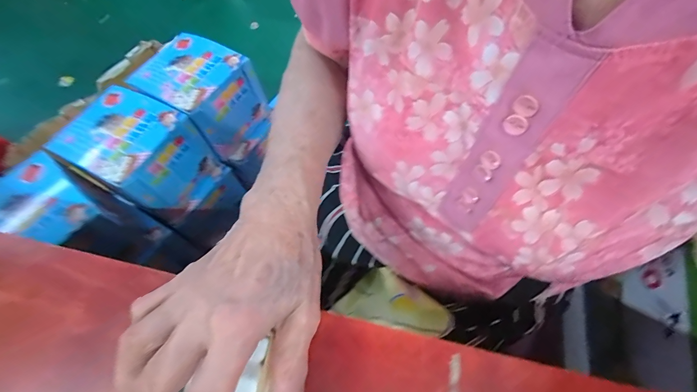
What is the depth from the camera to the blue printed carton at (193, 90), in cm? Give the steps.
Edges: (146, 61), (254, 146)
Real span across the line of sight: about 25.8 cm
Span in pixels = sqrt((254 - 146)^2 + (146 - 61)^2) = 137 px
Focal length: about 320 px
Depth = focal length * real span / span in pixels = 320 * 25.8 / 137 = 60.3 cm
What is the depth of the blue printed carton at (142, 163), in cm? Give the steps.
Edges: (81, 112), (235, 204)
Real span across the line of sight: about 30.5 cm
Span in pixels = sqrt((235 - 81)^2 + (204 - 112)^2) = 179 px
Depth = focal length * real span / span in pixels = 320 * 30.5 / 179 = 54.5 cm
